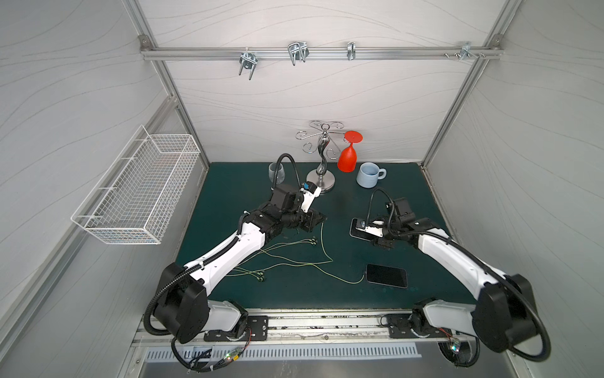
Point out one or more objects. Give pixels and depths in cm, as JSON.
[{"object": "red plastic goblet", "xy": [347, 162], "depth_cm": 99.8}]
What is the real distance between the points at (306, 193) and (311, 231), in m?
0.116
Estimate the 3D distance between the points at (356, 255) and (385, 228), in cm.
23.0
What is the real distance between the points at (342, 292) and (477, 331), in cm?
44.3
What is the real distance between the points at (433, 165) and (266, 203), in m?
0.992
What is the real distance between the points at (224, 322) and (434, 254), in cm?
55.1
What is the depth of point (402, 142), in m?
1.172
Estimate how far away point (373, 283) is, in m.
0.847
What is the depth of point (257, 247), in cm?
55.5
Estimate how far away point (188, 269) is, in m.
0.437
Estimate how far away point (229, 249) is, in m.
0.494
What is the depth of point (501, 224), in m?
0.790
